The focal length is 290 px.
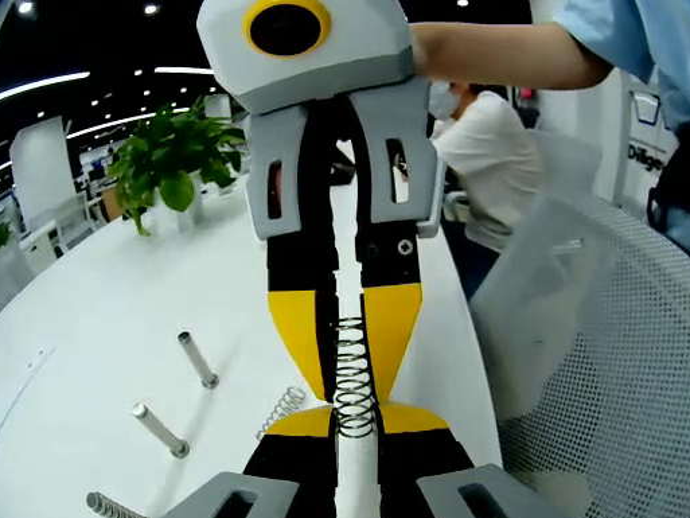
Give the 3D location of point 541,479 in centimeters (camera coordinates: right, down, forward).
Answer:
(14.8, 16.4, 12.7)

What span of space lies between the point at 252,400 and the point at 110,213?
4.299 meters

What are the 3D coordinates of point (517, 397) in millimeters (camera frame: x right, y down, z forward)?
(143, 114, 186)

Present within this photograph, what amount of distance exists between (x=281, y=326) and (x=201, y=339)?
0.737ft

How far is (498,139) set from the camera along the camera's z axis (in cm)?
65.1

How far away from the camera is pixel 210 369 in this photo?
24.2cm

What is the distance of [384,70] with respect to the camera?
0.304ft

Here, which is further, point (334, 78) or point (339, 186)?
point (339, 186)

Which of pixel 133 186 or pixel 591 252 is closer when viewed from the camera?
pixel 591 252

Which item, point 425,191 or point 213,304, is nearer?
point 425,191

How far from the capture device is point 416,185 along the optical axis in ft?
0.329

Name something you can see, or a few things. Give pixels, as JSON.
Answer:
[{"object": "spring", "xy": [353, 370]}, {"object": "white mesh chair", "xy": [620, 350]}]

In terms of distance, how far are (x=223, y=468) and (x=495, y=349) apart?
0.828 feet

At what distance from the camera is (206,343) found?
273 millimetres

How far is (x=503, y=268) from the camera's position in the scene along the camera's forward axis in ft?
0.848

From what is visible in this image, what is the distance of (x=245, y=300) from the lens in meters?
0.340

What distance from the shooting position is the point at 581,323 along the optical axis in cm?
16.1

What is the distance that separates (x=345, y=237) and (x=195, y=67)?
225.77 inches
